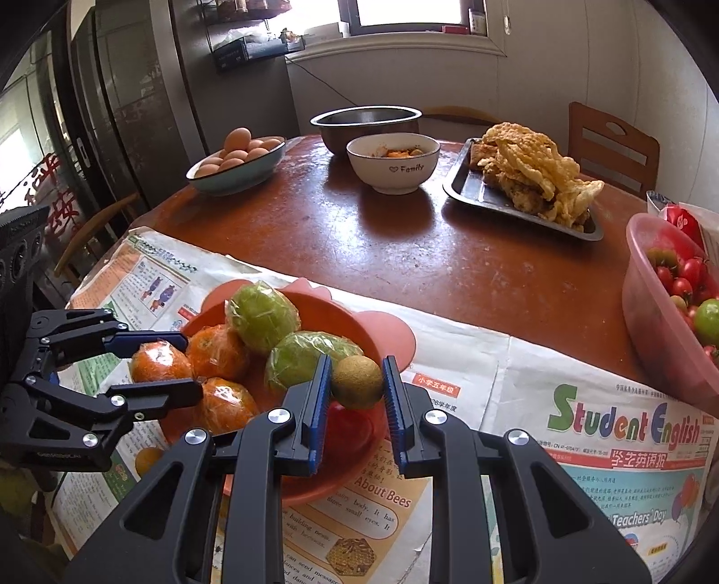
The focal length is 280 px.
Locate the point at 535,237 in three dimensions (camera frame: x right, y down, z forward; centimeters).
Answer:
(19.0, -6.3, 24.4)

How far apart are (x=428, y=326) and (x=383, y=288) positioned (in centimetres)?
5.1

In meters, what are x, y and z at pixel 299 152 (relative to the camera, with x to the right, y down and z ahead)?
(-0.116, -0.293, 0.499)

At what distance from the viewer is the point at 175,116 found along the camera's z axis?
54.5 cm

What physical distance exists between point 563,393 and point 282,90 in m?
1.30

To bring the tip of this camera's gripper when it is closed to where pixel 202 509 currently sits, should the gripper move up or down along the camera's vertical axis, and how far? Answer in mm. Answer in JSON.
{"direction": "down", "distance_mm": 18}

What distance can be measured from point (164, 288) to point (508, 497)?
0.33m

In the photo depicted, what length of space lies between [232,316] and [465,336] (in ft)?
0.50

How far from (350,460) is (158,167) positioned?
109.1cm

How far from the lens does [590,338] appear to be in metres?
0.16

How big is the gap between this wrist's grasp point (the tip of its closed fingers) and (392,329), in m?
0.04

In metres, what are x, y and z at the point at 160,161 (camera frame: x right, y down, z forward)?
(-0.689, -0.476, 0.702)

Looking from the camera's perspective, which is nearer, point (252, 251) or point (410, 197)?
point (252, 251)

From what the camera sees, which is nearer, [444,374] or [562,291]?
[444,374]

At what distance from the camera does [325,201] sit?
1.079 feet

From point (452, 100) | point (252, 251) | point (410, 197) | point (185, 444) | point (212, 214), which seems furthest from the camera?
point (452, 100)

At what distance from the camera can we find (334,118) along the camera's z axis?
1.470 feet

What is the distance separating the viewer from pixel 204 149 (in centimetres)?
69.3

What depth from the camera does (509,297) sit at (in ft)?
0.65

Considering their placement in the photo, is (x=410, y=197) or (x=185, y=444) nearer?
(x=185, y=444)

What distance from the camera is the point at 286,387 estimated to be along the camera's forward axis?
12.9cm

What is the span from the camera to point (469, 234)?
0.26m

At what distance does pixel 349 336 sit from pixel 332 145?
35.7 centimetres

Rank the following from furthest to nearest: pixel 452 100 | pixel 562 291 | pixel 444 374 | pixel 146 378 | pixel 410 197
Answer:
1. pixel 452 100
2. pixel 410 197
3. pixel 562 291
4. pixel 444 374
5. pixel 146 378

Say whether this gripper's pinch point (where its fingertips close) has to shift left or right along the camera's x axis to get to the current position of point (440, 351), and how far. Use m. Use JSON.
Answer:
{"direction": "right", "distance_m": 0.053}

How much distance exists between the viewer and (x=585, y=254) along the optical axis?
21.9 cm

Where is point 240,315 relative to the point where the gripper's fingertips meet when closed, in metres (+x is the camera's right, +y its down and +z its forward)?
(-0.071, -0.025, 0.028)
